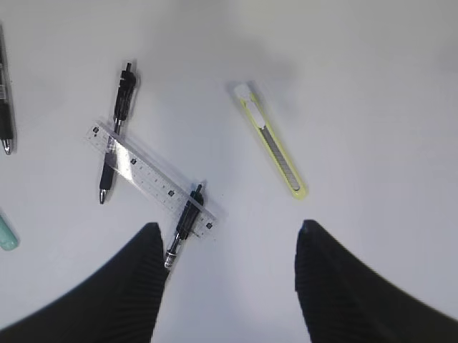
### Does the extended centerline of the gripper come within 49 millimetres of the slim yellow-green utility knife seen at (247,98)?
Yes

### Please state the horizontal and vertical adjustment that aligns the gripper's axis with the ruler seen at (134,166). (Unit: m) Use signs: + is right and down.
-0.089, 0.080

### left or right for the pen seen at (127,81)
left

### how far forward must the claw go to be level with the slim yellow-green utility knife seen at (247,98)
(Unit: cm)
23.4

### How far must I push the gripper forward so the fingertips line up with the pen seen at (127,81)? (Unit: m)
0.256

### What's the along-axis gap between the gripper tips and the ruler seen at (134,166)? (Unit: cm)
22.1

